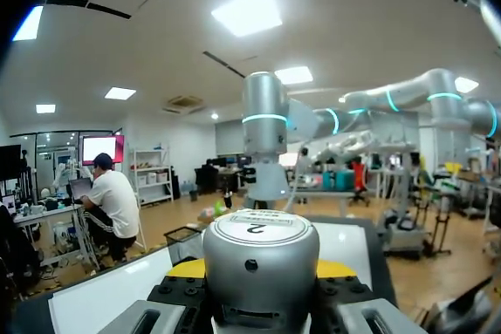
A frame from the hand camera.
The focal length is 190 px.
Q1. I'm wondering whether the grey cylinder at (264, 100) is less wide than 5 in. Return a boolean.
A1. true

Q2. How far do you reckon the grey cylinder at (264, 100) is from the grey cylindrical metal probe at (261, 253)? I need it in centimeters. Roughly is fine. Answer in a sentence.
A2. Taking depth into account, the grey cylinder at (264, 100) and the grey cylindrical metal probe at (261, 253) are 35 cm apart.

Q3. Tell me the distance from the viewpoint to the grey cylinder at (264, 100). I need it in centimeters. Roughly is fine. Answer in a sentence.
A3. The grey cylinder at (264, 100) appears at a camera distance of 36 cm.

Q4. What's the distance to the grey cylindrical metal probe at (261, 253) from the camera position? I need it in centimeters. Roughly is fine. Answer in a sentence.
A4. From where the picture was taken, the grey cylindrical metal probe at (261, 253) is about 6 cm away.

